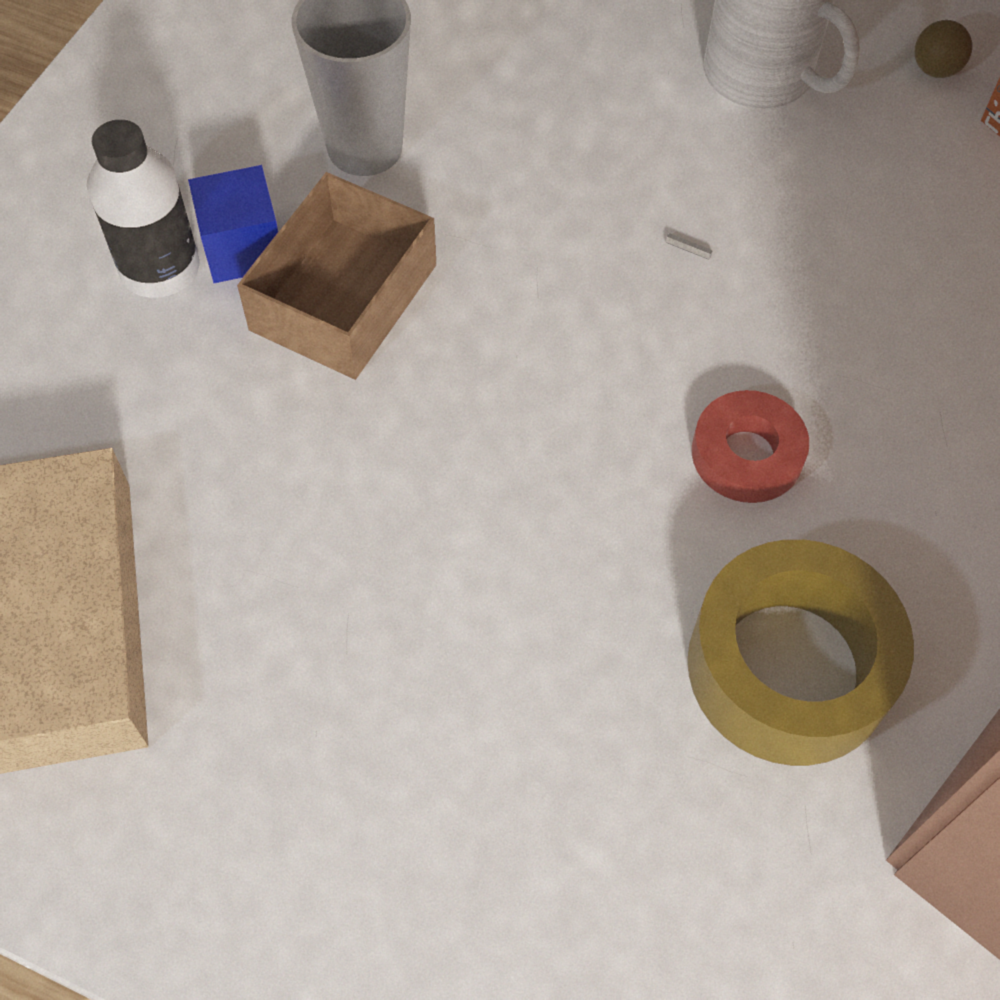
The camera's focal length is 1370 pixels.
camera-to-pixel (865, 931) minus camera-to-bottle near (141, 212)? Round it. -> Around -0.12 m.
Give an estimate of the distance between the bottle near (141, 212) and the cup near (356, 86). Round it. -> Around 0.16 m.
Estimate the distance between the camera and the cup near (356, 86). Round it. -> Around 0.86 m.
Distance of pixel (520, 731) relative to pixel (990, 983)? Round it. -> Around 0.27 m.
